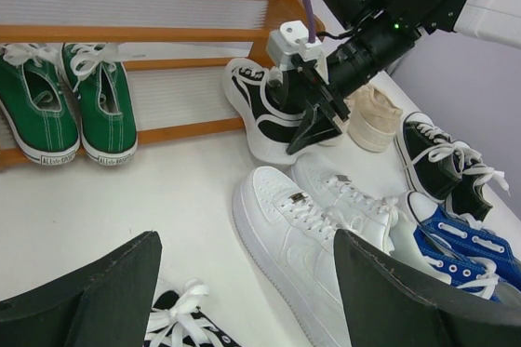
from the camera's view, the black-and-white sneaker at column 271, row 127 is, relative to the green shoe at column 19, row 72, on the right.
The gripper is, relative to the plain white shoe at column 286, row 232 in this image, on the left.
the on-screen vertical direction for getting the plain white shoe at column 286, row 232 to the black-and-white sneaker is up
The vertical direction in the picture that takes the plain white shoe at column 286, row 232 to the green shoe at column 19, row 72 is up.
